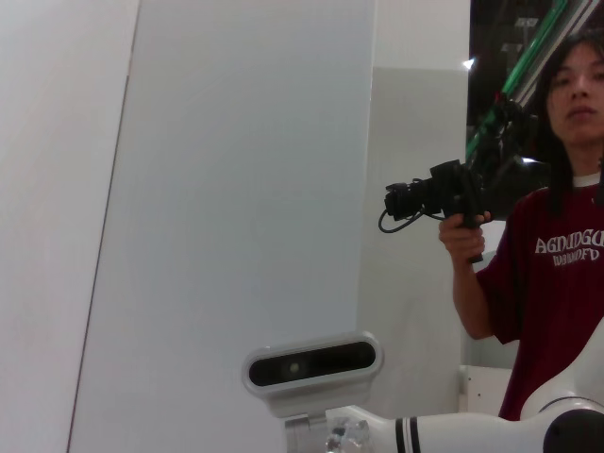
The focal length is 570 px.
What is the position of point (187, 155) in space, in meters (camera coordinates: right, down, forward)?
(-0.168, -0.114, 0.893)

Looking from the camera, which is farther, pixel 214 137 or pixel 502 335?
pixel 502 335

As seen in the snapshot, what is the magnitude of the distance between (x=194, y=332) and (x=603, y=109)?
0.808m

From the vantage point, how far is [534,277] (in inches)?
42.18

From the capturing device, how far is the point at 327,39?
0.937m

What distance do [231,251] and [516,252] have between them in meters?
0.586

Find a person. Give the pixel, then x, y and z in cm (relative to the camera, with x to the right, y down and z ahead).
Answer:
(557, 237), at (47.0, 1.5, 104.3)

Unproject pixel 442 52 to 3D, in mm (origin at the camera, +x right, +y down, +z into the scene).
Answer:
(522, -631, 2067)

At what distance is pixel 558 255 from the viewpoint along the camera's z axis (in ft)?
3.376

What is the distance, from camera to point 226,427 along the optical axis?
0.793m

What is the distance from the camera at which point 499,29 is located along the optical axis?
506.4 centimetres

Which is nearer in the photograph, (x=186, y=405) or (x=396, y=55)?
(x=186, y=405)

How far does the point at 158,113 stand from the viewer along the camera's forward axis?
91.0 centimetres

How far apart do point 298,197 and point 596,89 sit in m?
0.592

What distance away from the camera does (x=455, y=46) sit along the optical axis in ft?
6.781

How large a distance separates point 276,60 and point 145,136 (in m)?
0.240

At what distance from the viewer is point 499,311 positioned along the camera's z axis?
1.133 m

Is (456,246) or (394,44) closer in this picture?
(456,246)
